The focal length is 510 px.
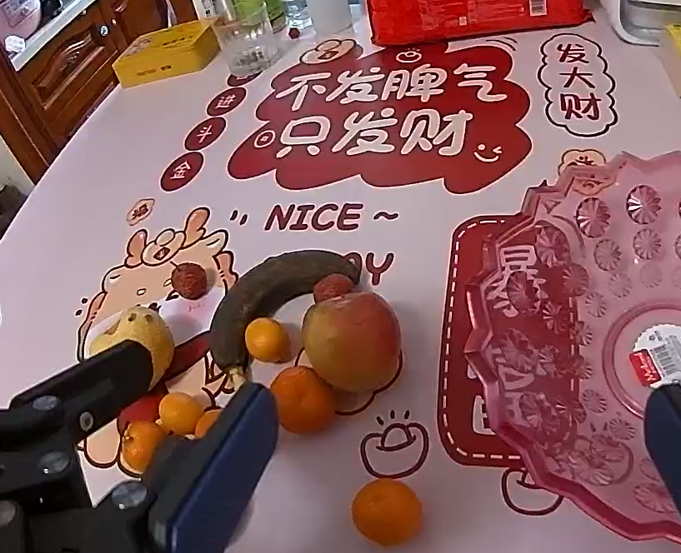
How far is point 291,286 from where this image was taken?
0.400 m

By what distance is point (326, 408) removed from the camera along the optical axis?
1.060 feet

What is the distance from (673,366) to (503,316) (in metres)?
0.128

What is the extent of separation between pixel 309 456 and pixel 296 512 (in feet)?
0.131

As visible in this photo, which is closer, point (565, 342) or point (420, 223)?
point (565, 342)

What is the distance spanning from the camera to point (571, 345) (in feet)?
1.042

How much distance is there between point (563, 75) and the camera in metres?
0.504

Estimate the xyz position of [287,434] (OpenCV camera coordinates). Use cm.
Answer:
(-4.0, 10.9, 34.5)

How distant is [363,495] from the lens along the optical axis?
277 mm

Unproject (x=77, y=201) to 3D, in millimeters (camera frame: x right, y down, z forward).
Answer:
(-353, -90, 606)

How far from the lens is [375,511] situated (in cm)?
26.5

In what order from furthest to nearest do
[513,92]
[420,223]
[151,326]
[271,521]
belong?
[513,92]
[420,223]
[151,326]
[271,521]

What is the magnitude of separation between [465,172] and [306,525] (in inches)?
12.83

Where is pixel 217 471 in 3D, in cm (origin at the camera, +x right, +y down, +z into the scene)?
(-2.6, 3.8, 9.5)

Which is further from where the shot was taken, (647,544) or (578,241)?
(578,241)

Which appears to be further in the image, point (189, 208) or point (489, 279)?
point (189, 208)

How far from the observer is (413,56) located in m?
0.600

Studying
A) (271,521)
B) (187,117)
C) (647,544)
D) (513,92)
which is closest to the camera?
(647,544)

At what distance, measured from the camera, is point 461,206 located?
0.426 m

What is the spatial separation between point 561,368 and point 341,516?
6.76 inches

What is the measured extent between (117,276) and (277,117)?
0.261 metres

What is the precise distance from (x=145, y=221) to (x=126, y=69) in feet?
1.290

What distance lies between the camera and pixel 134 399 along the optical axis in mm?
143
